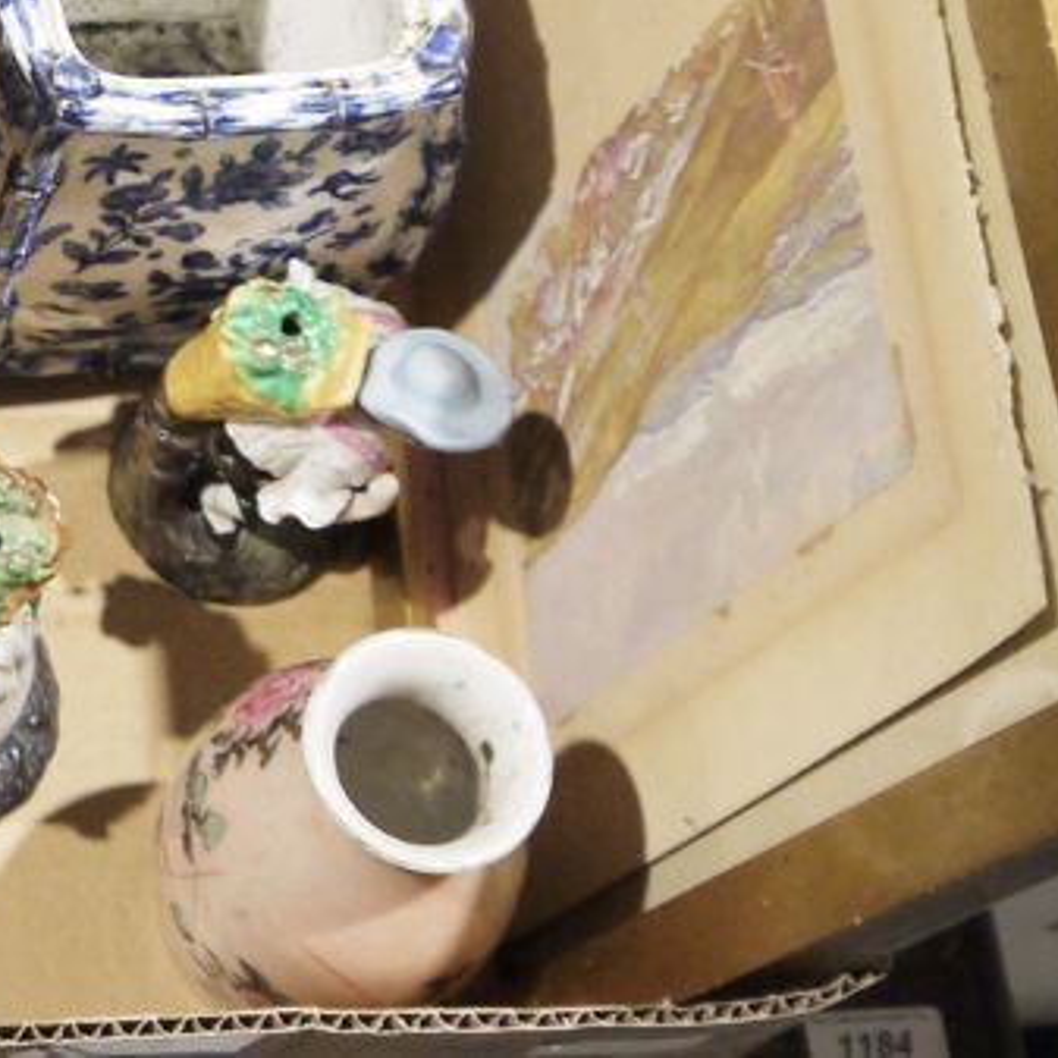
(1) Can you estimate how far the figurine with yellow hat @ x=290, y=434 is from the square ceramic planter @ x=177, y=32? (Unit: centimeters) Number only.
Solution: 15.0
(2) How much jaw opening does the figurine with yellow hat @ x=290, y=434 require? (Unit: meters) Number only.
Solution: 0.071
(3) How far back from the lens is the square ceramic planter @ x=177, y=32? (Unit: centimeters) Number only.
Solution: 116.5
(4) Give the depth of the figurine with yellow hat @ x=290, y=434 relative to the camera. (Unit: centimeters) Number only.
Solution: 105.8
